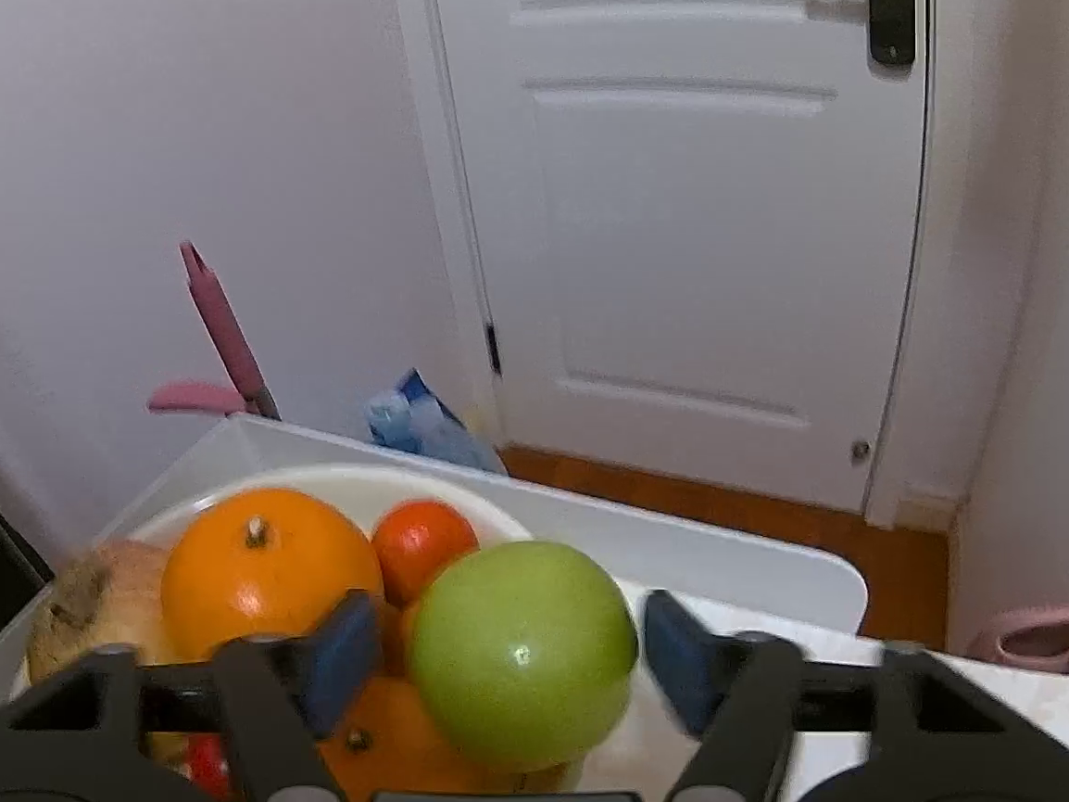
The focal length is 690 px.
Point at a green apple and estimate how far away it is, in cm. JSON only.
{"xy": [521, 655], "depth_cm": 11.6}
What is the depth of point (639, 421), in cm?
132.2
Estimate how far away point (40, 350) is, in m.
0.61
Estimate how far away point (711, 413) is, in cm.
123.2
